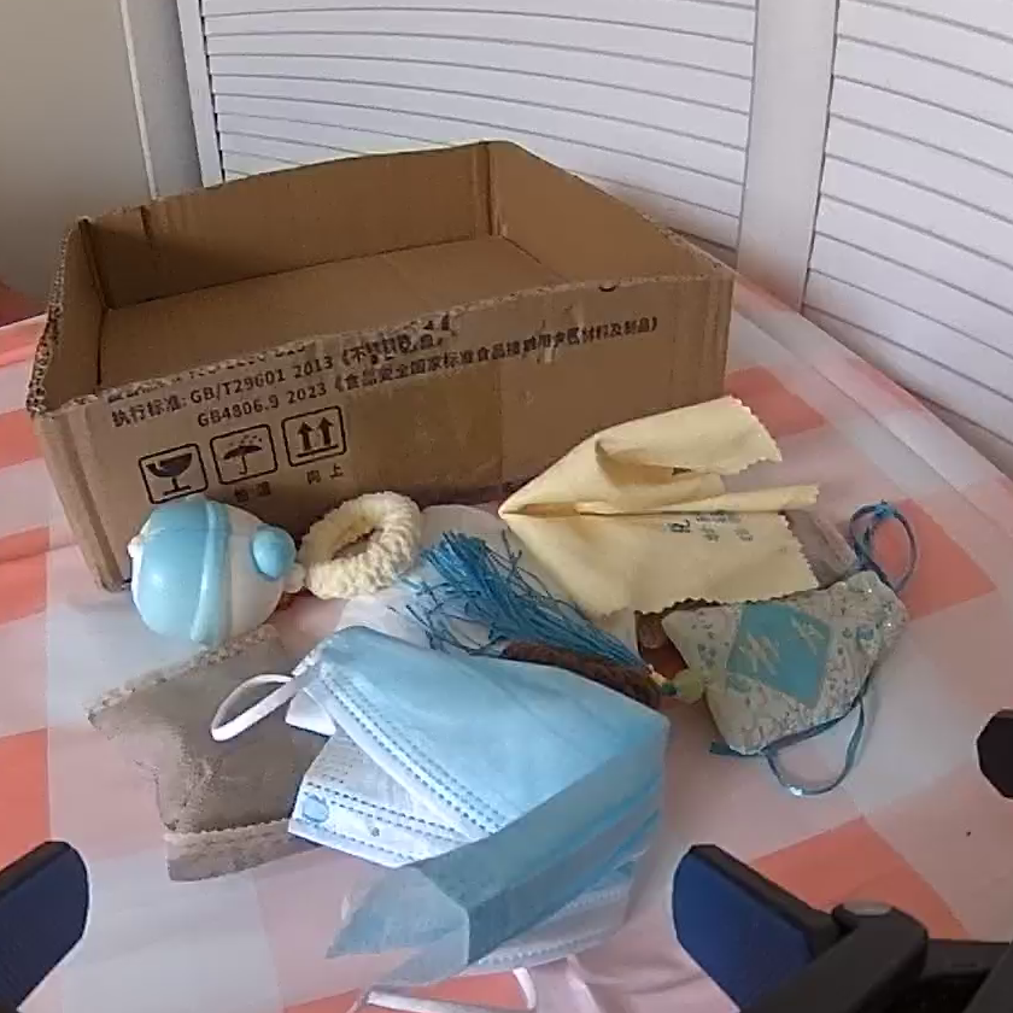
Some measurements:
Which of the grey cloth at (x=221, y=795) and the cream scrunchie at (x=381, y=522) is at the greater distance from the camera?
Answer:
cream scrunchie
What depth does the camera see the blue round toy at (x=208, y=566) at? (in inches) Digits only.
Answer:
10.2
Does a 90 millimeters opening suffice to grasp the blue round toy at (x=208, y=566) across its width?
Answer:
Yep
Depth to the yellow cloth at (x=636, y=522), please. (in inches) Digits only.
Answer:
11.5
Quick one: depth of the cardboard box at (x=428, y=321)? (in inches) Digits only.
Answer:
10.7
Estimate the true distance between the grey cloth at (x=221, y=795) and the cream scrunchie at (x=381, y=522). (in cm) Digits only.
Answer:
11.8
